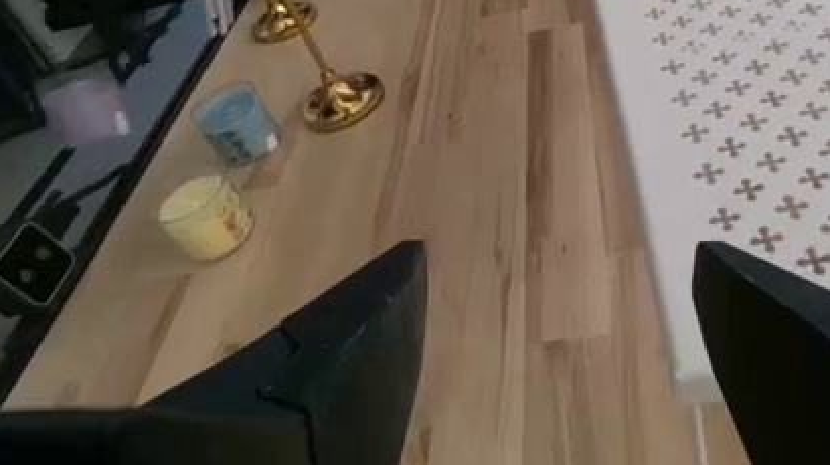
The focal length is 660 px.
need width of the blue candle seen at (235,120)
Report lengths in inches. 1.9
The blue candle seen at (235,120) — depth in inches? 19.0
From this vantage point, how far off is the tall brass candle stick holder seen at (347,98) in inches? 20.0
